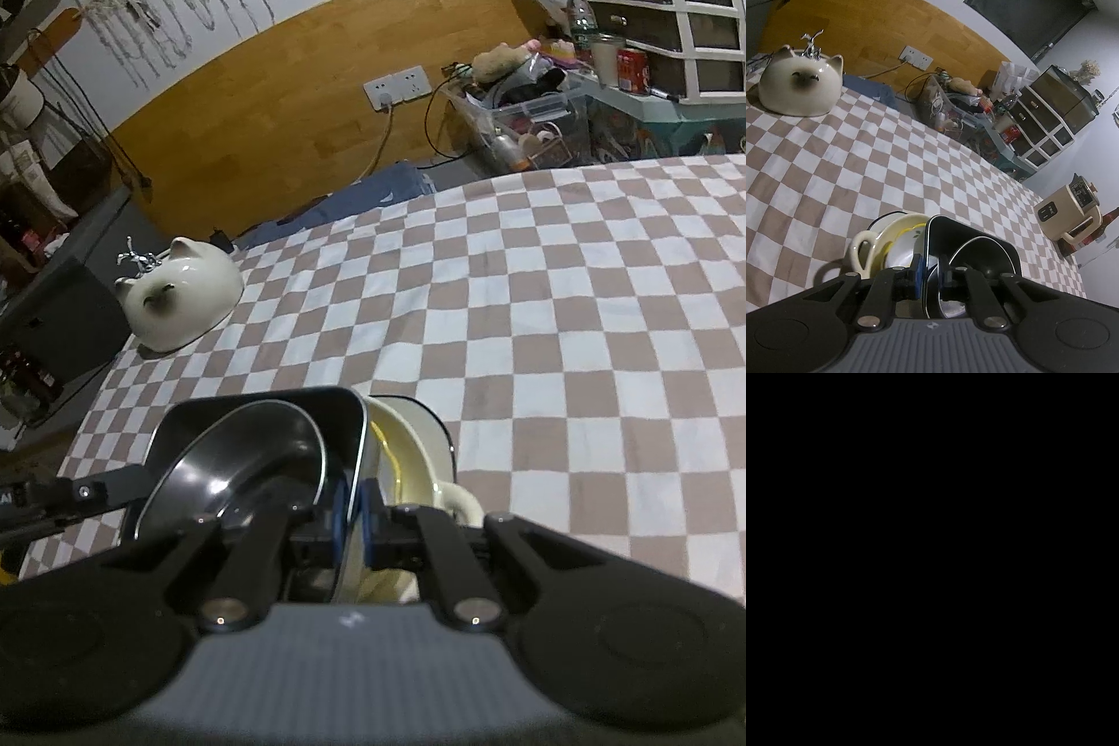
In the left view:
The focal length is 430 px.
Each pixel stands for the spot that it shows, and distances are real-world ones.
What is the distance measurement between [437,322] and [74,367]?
4.303ft

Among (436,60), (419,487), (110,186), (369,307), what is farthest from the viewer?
(110,186)

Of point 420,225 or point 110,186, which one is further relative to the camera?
point 110,186

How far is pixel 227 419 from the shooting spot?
181mm

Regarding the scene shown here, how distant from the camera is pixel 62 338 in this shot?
3.505 ft

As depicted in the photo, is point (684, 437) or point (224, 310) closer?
point (684, 437)

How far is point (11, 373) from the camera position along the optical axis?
1.04 meters

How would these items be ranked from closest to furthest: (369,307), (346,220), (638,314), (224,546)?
(224,546)
(638,314)
(369,307)
(346,220)

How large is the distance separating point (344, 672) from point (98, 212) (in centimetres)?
132.3

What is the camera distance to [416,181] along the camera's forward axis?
91.9cm

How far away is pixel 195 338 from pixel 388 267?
27.3 cm

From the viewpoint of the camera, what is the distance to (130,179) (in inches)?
42.78

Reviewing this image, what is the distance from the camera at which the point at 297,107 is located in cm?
100.3

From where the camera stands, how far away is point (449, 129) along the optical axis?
1.05 metres

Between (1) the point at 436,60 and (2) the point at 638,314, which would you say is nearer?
(2) the point at 638,314

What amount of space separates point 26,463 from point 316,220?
135.1cm

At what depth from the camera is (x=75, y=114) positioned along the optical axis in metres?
0.90

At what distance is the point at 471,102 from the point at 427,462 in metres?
0.88

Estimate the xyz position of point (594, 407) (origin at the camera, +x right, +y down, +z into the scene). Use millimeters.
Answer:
(152, 22, 265)

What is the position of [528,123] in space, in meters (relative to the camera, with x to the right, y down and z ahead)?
(0.330, -0.522, 0.740)

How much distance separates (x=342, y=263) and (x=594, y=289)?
293 mm

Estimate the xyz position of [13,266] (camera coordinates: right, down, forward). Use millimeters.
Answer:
(-1089, -345, 933)

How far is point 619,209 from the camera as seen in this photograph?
0.38 metres
